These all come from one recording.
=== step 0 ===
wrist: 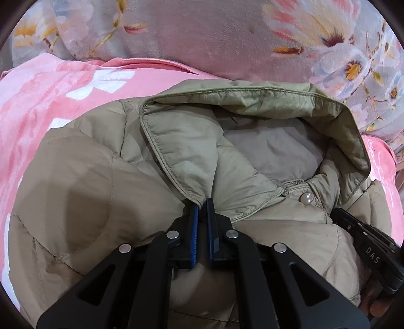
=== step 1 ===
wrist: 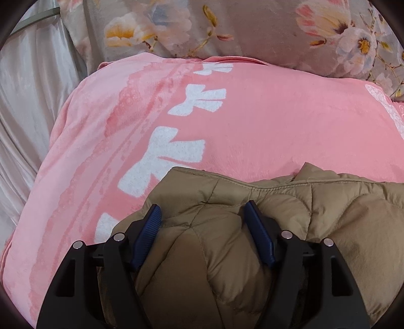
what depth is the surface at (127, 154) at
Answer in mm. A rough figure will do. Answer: 212
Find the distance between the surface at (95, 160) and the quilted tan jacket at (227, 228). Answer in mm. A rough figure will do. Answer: 242
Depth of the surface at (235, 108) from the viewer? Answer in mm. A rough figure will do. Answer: 244
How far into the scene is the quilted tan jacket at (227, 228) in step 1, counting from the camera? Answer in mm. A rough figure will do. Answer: 101
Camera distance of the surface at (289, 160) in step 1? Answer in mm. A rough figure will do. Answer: 165
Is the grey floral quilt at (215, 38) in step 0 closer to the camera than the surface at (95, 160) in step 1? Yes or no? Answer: Yes
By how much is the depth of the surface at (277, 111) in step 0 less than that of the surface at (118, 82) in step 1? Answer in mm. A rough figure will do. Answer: 162
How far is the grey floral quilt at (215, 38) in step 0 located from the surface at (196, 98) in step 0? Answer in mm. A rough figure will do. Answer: 175
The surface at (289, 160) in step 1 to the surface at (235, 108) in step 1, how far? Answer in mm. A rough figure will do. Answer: 128
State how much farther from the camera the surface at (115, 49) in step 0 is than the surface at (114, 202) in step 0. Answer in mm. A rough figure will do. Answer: 119
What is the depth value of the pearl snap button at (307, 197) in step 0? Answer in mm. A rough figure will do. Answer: 130
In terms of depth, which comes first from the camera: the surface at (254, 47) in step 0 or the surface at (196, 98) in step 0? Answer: surface at (196, 98) in step 0
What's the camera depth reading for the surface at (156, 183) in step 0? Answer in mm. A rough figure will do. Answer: 108
